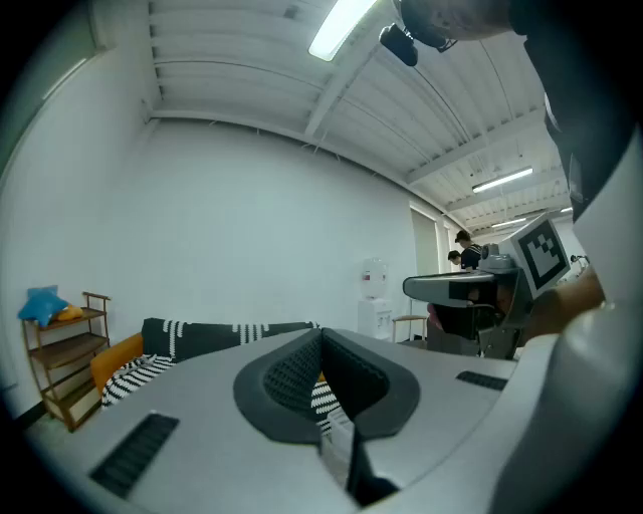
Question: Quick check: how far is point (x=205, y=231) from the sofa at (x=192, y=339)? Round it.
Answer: 1.0 meters.

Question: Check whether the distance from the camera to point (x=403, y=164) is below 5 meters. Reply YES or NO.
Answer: YES.

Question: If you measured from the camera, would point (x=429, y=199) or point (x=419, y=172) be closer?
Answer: Point (x=419, y=172).

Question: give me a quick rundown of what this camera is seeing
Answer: Fisheye view of a white-walled room with a beamed ceiling and strip lights, with a dark gripper and grey housing up close. Along the back there's a wooden shelf with blue and orange plush-looking items, an orange sofa with a dark patterned cover, and a white water dispenser. On the right there's a black-and-white square marker, with people further back.

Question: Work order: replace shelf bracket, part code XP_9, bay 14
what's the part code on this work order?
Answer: XP_9

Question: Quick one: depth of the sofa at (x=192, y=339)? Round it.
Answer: 0.9 meters.

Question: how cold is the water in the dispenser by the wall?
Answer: Can't tell the water temperature from a photo.

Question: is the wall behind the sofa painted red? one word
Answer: No

